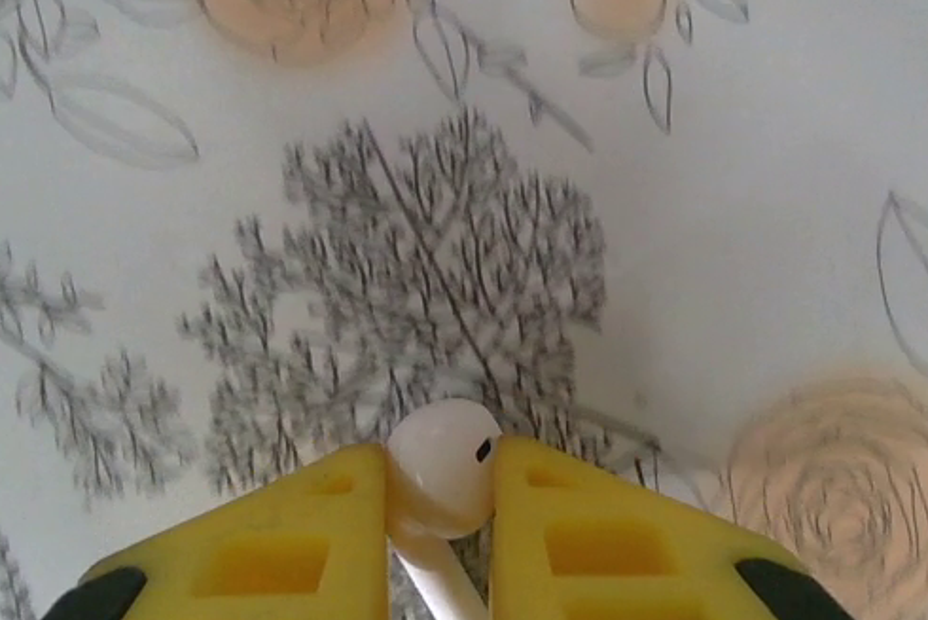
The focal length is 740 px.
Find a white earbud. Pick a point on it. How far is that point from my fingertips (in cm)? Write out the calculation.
Where the fingertips would meet: pixel (437, 482), depth: about 9.3 cm
White earbud: pixel (446, 465), depth: about 9.1 cm
Ahead = object depth - fingertip depth = 9.1 - 9.3 = -0.2 cm
Right of the fingertips: about 0.1 cm
Down from the fingertips: about -0.3 cm
Distance = sqrt(ahead^2 + right^2 + down^2) = sqrt((-0.2)^2 + 0.1^2 + (-0.3)^2) = 0.4 cm
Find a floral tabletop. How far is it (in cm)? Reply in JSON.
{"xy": [726, 124], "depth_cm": 9.8}
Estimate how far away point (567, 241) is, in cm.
9.7
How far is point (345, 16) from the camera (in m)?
0.096
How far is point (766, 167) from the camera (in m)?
0.098
